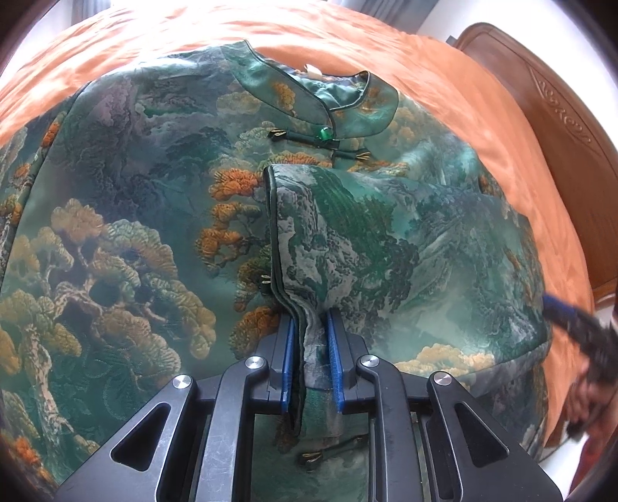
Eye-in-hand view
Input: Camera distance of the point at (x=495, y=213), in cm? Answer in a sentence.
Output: In camera coordinates, the point at (x=495, y=213) has a depth of 18cm.
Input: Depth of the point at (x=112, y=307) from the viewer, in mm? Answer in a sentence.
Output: In camera coordinates, the point at (x=112, y=307) has a depth of 75mm.
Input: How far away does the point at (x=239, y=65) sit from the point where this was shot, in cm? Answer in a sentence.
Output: Along the camera's viewing axis, the point at (x=239, y=65) is 14cm out.
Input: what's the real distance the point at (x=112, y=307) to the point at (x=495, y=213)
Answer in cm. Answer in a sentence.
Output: The point at (x=495, y=213) lies at a distance from the point at (x=112, y=307) of about 30cm.
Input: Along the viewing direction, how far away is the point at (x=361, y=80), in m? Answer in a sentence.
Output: The distance from the camera to the point at (x=361, y=80) is 0.21m.
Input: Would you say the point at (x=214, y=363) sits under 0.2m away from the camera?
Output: yes
